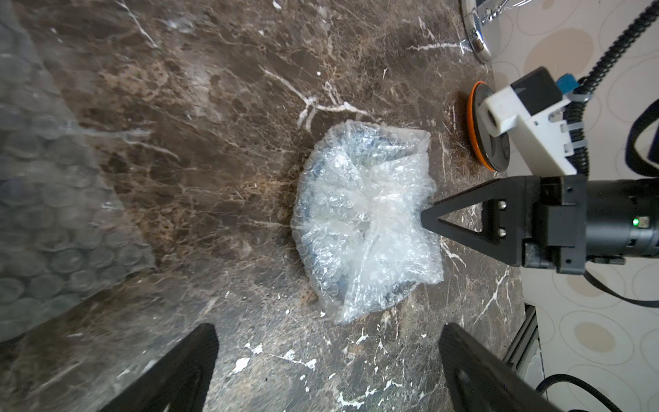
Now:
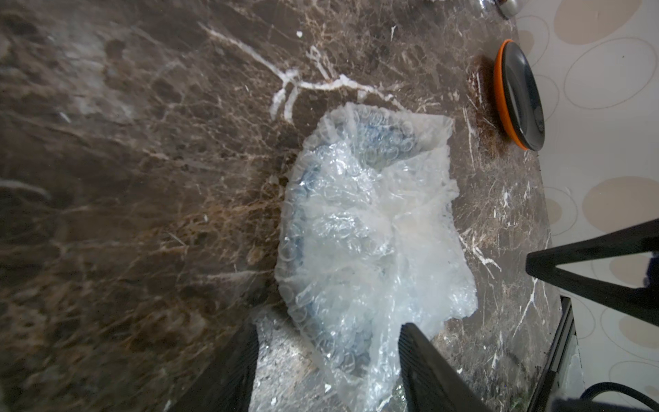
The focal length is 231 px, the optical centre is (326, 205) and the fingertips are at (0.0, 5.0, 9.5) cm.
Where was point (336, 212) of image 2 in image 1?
[331, 189]
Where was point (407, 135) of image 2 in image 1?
[393, 143]
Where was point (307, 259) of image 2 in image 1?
[310, 217]
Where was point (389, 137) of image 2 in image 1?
[379, 144]
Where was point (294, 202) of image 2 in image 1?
[305, 181]
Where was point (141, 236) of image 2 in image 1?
[221, 189]
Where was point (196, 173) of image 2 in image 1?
[252, 157]
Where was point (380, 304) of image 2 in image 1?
[357, 254]
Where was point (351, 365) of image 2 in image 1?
[335, 292]
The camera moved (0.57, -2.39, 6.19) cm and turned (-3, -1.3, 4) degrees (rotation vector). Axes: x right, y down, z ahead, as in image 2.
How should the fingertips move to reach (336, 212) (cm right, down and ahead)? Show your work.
Same point in image 1: (331, 189)
Lens distortion: small
Corrected for the turn = (331, 189) rotated by (3, 1.3, -4) degrees = (335, 176)
Parallax in y = 176 - 212 = -36 px
Pixels from centre = 176 - 205 = -29 px
Depth = (focal length * move down - pixels from centre * move ahead) / parallax = (231 * (-2.39) - (-29) * 6.19) / (-36) = (-552.09 - (-179.51)) / (-36) = -372.58 / (-36) = 10.3 cm
Right of the camera = (x - centre x) * depth / focal length = (336 - 326) * 10.3 / 231 = 0.4 cm
Down from the camera = (y - centre y) * depth / focal length = (212 - 205) * 10.3 / 231 = 0.3 cm
Offset = (right, down, depth) - fingertips = (0.4, 0.3, 10.3) - (0.0, 5.0, 9.5) = (0.4, -4.7, 0.8) cm
Between the fingers? no
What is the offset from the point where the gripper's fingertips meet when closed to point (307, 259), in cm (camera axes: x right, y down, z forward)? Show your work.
Same point in image 1: (310, 217)
Lens distortion: small
Corrected for the turn = (310, 217) rotated by (3, 1.3, -4) degrees = (316, 206)
Parallax in y = 206 - 259 = -53 px
Pixels from centre = 206 - 205 = 1 px
Depth = (focal length * move down - pixels from centre * move ahead) / parallax = (231 * (-2.39) - 1 * 6.19) / (-53) = (-552.09 - 6.19) / (-53) = -558.28 / (-53) = 10.5 cm
Right of the camera: about -0.9 cm
Down from the camera: about 2.3 cm
Offset = (right, down, depth) - fingertips = (-0.9, 2.3, 10.5) - (0.0, 5.0, 9.5) = (-0.9, -2.7, 1.0) cm
Between the fingers? no
